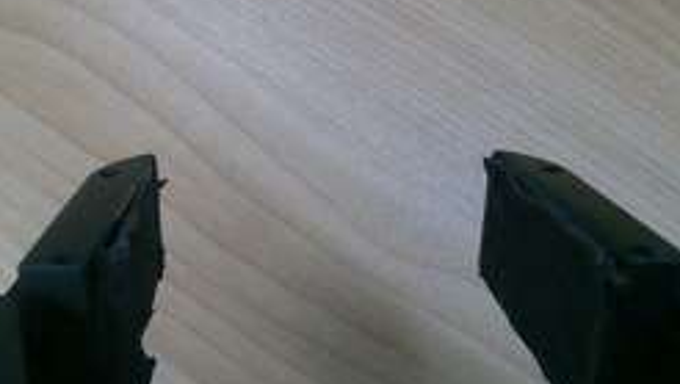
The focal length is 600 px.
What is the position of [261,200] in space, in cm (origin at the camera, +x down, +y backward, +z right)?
(0.2, -14.8, -2.0)

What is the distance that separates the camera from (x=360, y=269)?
5.71 inches

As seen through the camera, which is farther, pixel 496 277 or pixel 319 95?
pixel 319 95

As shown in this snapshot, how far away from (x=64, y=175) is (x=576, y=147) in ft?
0.43

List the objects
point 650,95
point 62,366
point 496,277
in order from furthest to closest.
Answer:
point 650,95, point 496,277, point 62,366

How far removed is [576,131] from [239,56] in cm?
8.9

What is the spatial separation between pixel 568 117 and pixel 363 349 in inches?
3.10

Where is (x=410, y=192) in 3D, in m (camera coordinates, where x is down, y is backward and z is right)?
(0.000, -0.151, 0.017)

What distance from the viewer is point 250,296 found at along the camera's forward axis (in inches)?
5.57

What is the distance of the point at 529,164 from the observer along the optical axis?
98 mm

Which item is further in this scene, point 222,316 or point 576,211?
point 222,316

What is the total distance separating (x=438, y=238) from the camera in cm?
14.8

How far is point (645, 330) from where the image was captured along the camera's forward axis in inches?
2.90

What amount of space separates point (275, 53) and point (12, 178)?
76mm

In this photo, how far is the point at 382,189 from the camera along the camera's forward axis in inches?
5.95

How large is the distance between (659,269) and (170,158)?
11.3cm

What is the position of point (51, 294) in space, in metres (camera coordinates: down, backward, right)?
(0.012, -0.066, -0.033)

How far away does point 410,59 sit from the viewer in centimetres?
16.3

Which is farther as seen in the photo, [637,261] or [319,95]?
[319,95]

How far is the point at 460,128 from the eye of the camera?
15.7 cm

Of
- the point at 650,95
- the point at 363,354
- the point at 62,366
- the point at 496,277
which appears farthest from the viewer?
the point at 650,95

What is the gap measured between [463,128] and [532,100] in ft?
0.07

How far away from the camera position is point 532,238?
0.09 metres
